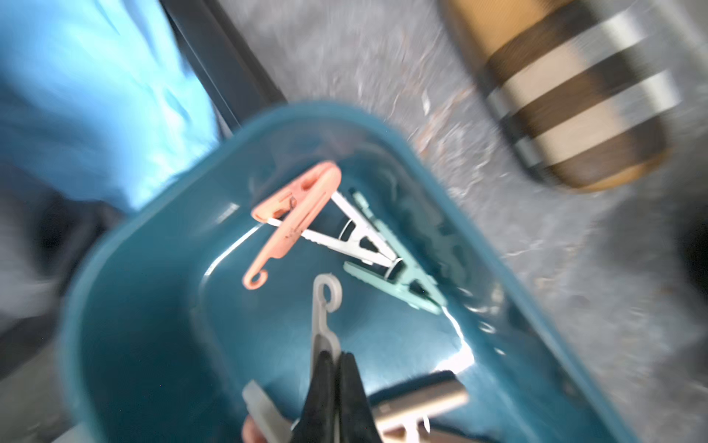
In this image, the depth of the teal tray seen at [125, 307] is roughly 118 mm.
In this image, the depth of the mint clothespin seen at [398, 276] is roughly 146 mm.
In this image, the depth of the pink clothespin seen at [295, 219] is roughly 138 mm.
In this image, the depth of the spot at [191, 158] is roughly 174 mm.
In this image, the depth of the white clothespin seen at [351, 237] is roughly 151 mm.
In this image, the depth of the spot at [487, 398] is roughly 143 mm.
In terms of distance to the camera, between the spot at [142, 425] and the spot at [375, 311] the larger belongs to the spot at [375, 311].
Looking through the camera, the spot at [626, 277] is about 146 mm away.
